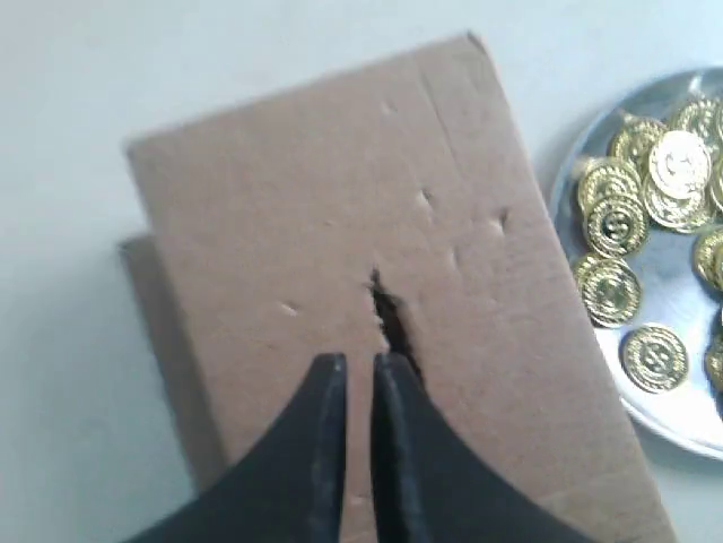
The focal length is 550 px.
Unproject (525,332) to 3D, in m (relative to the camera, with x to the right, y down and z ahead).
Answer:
(0.057, 0.029, 0.189)

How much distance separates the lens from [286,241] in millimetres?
191

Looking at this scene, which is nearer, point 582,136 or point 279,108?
point 279,108

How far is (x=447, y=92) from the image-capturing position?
0.637ft

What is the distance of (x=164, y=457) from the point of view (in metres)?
0.288

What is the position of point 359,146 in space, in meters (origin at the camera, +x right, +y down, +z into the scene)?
(0.000, -0.035, 0.193)

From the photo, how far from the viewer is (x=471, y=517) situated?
0.206 ft

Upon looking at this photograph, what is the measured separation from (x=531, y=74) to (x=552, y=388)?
0.616ft

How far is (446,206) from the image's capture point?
0.630 feet

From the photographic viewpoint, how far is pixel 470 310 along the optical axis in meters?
0.190

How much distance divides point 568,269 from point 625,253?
0.121m

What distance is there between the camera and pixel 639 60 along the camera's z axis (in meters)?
0.308

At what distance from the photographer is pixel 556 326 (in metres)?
0.189

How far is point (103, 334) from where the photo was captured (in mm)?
294

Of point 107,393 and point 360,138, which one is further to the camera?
point 107,393

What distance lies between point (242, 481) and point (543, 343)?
142 mm

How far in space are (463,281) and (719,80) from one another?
21.1 cm

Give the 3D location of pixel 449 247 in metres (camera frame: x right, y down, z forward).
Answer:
(0.031, 0.000, 0.191)

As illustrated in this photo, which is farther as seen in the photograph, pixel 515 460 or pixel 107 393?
pixel 107 393

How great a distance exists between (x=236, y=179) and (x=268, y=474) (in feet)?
0.441

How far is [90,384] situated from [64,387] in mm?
13
